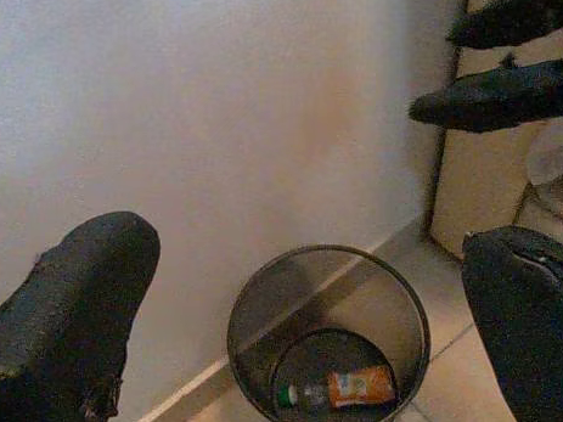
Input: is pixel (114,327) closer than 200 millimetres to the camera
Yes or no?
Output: yes
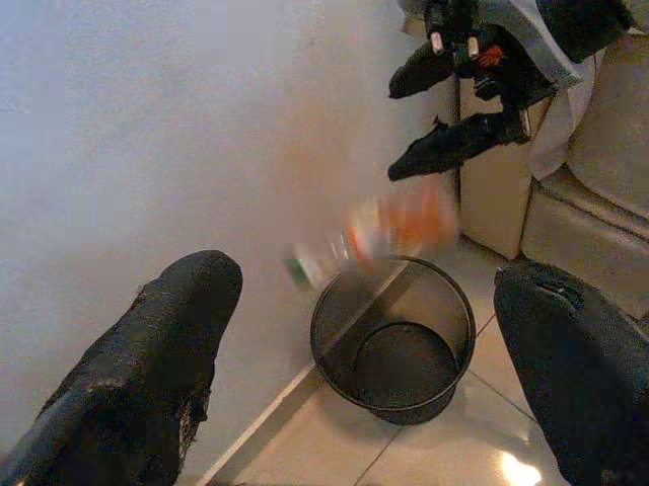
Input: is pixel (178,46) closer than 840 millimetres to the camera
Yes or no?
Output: yes
